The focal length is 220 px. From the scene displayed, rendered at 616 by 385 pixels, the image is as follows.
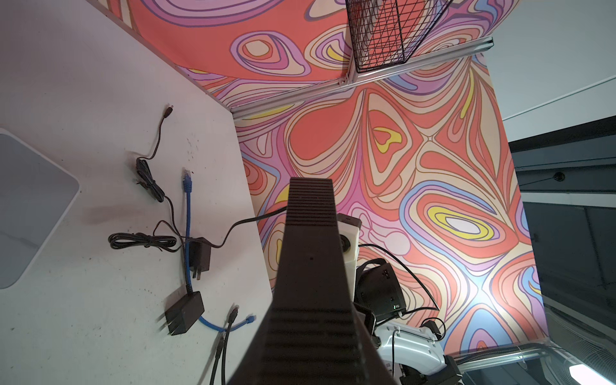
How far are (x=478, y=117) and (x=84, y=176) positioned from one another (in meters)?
1.030

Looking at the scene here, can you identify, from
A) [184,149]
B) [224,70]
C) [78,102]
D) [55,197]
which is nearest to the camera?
[55,197]

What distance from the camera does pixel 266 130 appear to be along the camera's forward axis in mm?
829

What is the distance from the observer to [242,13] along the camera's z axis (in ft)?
1.438

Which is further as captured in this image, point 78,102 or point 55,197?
point 78,102

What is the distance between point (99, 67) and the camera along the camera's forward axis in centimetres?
29.4

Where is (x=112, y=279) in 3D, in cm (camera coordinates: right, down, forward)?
(-22.9, 9.8, 24.9)

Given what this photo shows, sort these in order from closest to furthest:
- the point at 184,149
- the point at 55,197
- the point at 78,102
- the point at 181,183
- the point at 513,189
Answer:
the point at 55,197
the point at 78,102
the point at 181,183
the point at 184,149
the point at 513,189

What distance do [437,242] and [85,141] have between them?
3.034ft

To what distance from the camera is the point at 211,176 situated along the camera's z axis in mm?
526

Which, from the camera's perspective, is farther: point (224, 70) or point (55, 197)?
point (224, 70)

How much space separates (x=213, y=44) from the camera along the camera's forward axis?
0.492 meters

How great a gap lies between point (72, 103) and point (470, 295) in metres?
1.098

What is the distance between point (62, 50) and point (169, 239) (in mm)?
250

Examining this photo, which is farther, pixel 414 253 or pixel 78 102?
pixel 414 253

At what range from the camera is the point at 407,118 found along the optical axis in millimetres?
790

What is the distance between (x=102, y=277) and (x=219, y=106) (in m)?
0.541

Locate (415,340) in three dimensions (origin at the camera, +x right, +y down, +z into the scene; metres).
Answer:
(0.199, 0.269, 0.407)

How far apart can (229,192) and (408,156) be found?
62.6 cm

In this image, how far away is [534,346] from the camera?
752 millimetres

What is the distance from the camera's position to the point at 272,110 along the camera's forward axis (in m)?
0.828

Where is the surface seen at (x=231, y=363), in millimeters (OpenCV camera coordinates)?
(-161, 334, 441)

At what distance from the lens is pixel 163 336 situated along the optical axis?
11.75 inches
